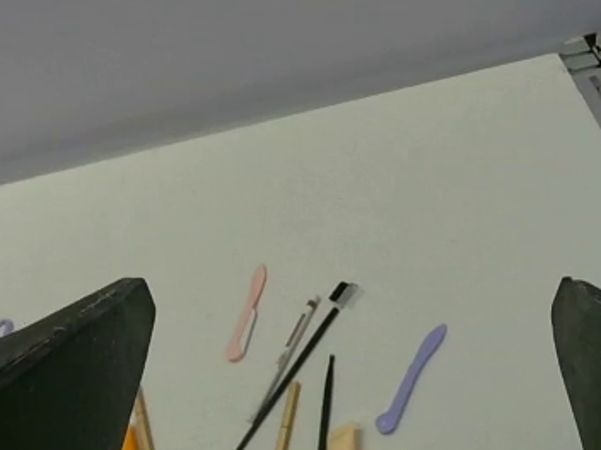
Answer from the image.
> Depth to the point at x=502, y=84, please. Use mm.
Around 737 mm.
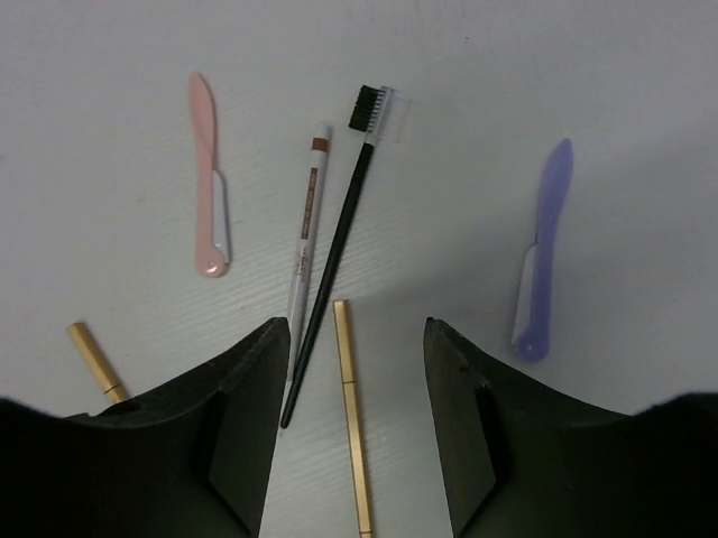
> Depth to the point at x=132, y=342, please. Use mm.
Around 228 mm.
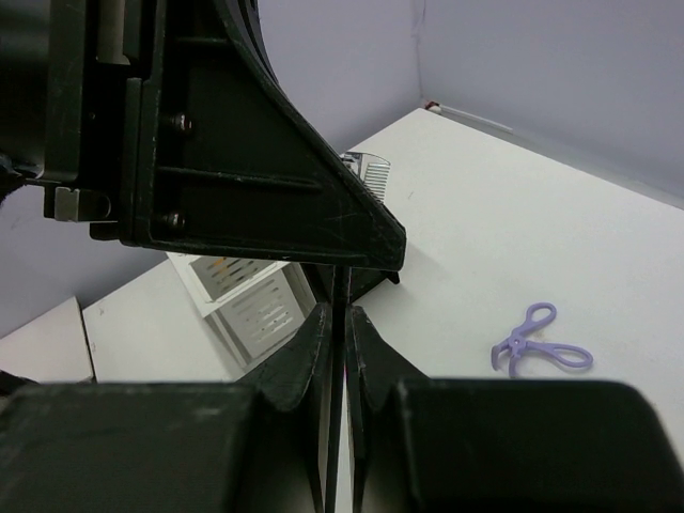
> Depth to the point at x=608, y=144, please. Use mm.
Around 581 mm.
